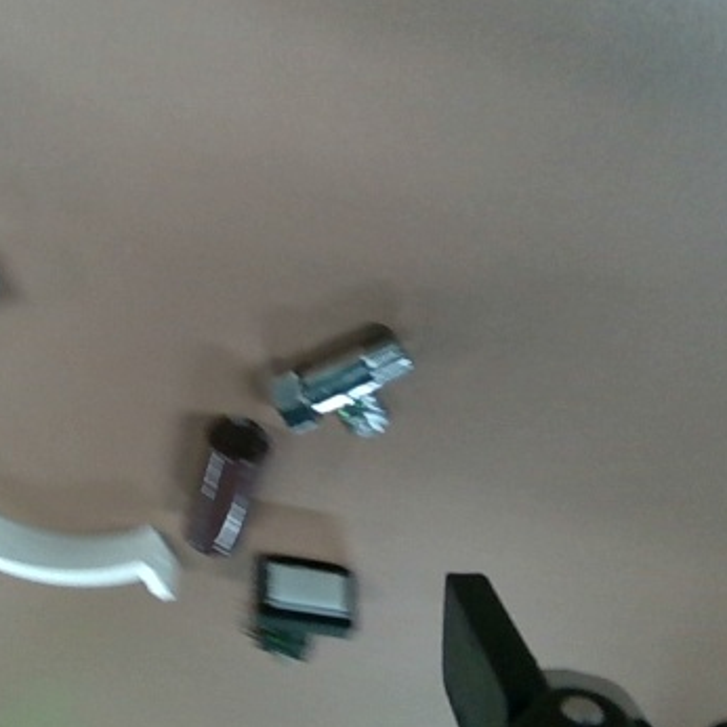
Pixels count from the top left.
The camera's distance to the white curved clip comes out to 15.6 inches.
To bring the tool in line with the white curved clip, nudge it left.
